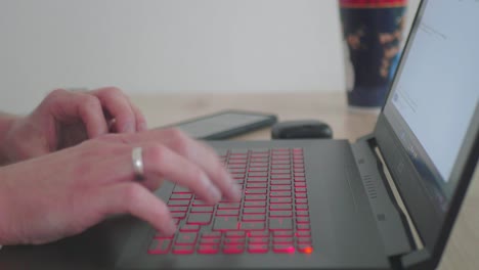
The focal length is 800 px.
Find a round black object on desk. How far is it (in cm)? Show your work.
Pixel: (301, 130)
Opposite edges: (271, 130), (332, 130)
Span in the image = 332 - 271 = 61 px
Physical span: about 6.6 cm
Distance = focal length * physical span / span in the image = 800 * 6.6 / 61 = 86.6 cm
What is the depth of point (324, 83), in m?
1.230
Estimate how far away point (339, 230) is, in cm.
59.9
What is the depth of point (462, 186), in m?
0.551
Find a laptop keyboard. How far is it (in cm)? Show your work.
Pixel: (248, 216)
Opposite edges: (147, 251), (305, 185)
Span in the image = sqrt((305 - 147)^2 + (251 - 185)^2) = 171 px
Physical span: about 13.5 cm
Distance = focal length * physical span / span in the image = 800 * 13.5 / 171 = 63.2 cm
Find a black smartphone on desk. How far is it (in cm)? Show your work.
Pixel: (225, 124)
Opposite edges: (163, 127), (276, 119)
Span in the image = sqrt((276 - 163)^2 + (127 - 119)^2) = 113 px
Physical span: about 13.4 cm
Distance = focal length * physical span / span in the image = 800 * 13.4 / 113 = 94.9 cm
